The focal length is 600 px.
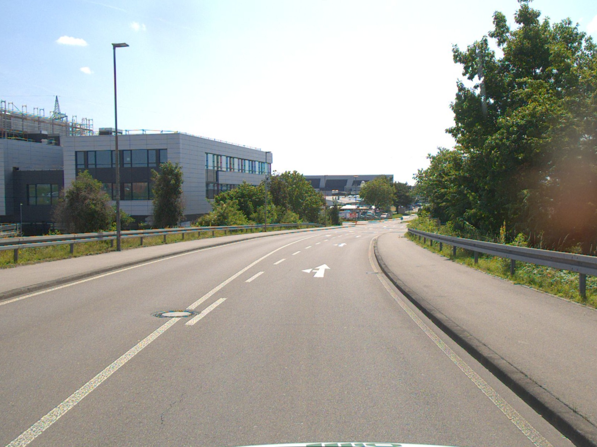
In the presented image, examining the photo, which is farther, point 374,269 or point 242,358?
point 374,269

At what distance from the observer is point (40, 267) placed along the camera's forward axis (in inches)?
660

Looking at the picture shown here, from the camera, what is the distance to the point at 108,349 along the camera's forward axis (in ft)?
22.6

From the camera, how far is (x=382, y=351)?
23.2 feet

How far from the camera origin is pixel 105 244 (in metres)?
25.2

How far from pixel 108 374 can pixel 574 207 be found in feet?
52.4

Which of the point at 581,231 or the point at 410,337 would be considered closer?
the point at 410,337

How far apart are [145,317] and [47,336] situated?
1.68 meters

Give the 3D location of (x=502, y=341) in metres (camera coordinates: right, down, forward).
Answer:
(2.39, 1.32, 6.99)

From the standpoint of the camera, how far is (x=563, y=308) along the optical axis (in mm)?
9133

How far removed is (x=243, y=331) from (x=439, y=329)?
2743 mm

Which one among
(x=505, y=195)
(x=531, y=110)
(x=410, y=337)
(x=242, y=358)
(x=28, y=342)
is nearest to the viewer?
(x=242, y=358)

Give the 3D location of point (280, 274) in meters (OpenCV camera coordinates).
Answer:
(-0.49, 1.33, 16.50)

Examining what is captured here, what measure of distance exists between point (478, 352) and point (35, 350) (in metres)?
5.05

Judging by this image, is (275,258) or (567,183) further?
(275,258)

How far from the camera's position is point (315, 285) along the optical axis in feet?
45.9

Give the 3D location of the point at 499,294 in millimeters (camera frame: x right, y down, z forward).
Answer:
(3745, 1261, 11083)

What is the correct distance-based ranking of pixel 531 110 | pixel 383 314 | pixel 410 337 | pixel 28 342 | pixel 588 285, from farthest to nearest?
pixel 531 110
pixel 588 285
pixel 383 314
pixel 410 337
pixel 28 342

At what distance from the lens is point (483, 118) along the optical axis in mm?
24302

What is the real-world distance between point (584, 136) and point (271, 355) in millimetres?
16634

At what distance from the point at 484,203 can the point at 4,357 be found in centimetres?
2267

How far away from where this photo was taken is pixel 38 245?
1868 cm

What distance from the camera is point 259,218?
6788 centimetres
